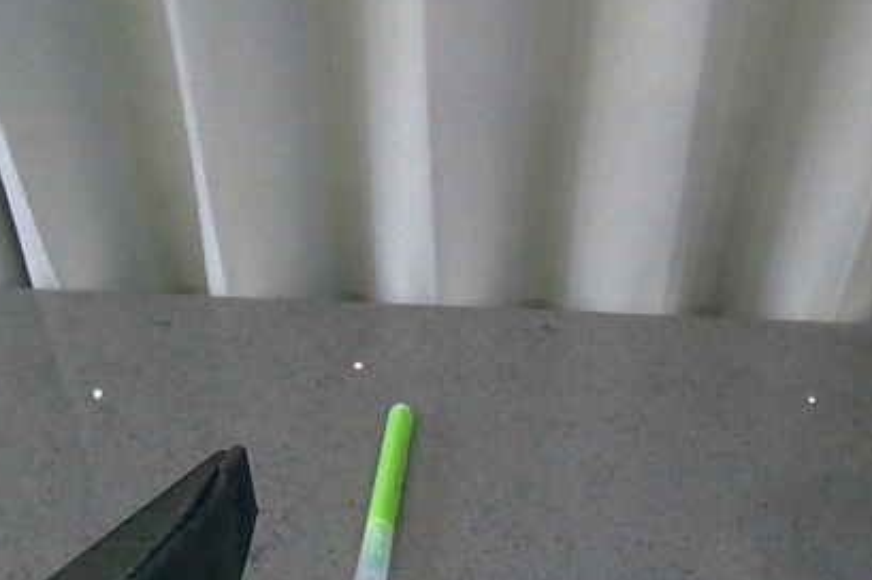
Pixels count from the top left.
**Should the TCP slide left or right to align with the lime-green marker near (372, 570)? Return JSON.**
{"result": "left"}

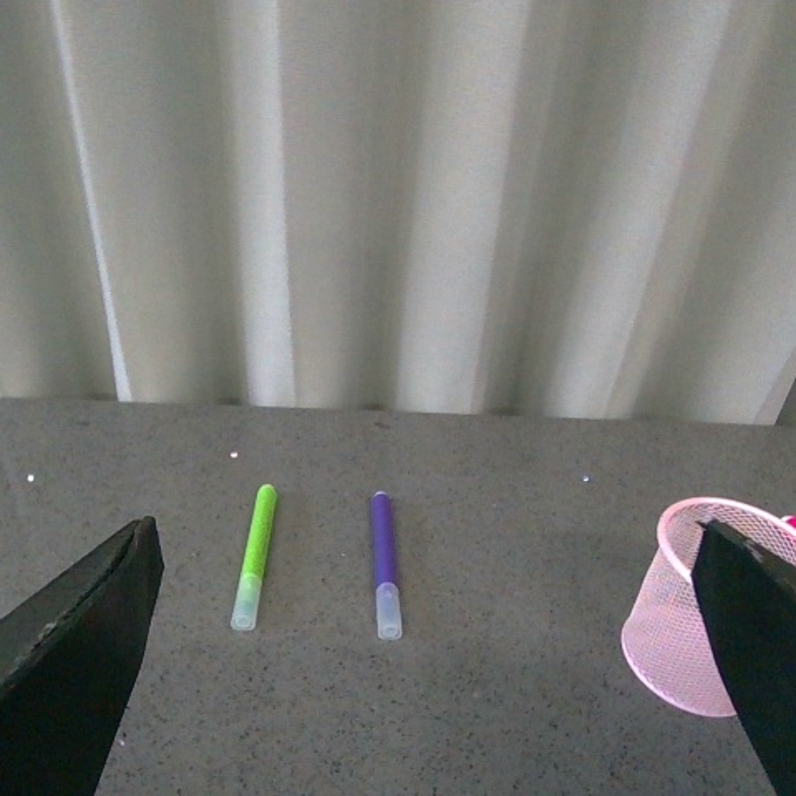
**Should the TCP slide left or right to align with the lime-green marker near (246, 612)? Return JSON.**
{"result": "left"}

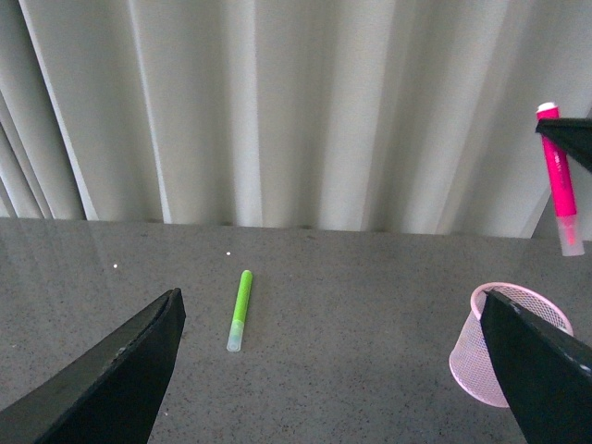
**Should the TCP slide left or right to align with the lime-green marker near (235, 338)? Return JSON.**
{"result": "left"}

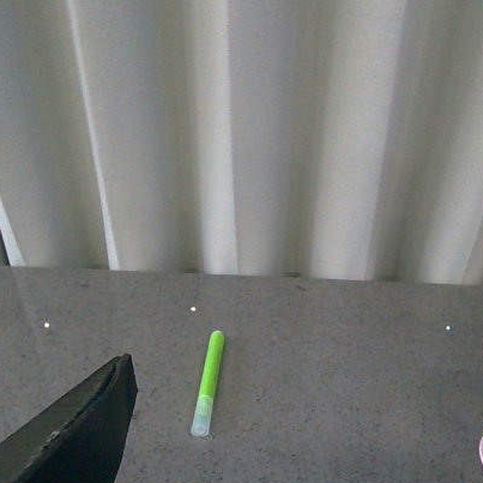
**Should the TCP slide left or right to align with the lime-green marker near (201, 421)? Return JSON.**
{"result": "left"}

